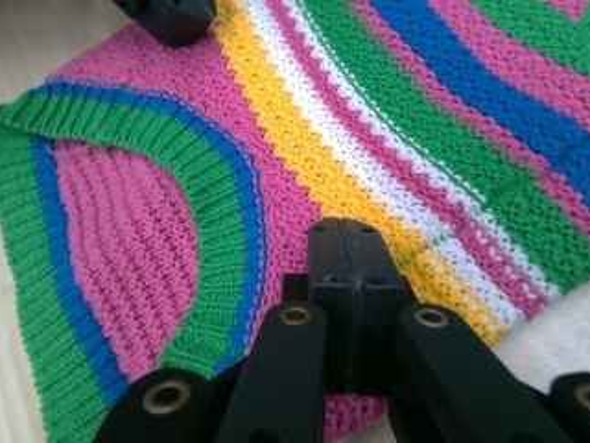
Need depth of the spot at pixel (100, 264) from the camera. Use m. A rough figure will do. approximately 0.13 m
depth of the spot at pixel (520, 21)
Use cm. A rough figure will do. approximately 12 cm
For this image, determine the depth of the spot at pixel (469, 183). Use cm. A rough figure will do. approximately 11 cm
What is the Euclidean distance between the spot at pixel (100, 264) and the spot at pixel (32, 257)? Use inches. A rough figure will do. approximately 1 in
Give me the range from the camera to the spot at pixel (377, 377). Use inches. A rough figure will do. approximately 3 in
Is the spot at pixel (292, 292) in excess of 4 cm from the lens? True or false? true
